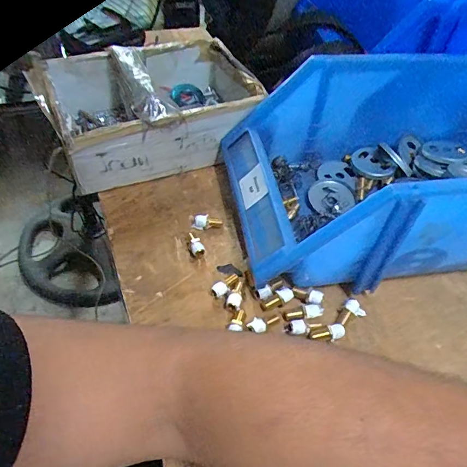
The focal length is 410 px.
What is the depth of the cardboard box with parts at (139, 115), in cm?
46.7
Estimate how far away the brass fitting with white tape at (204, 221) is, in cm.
41.1
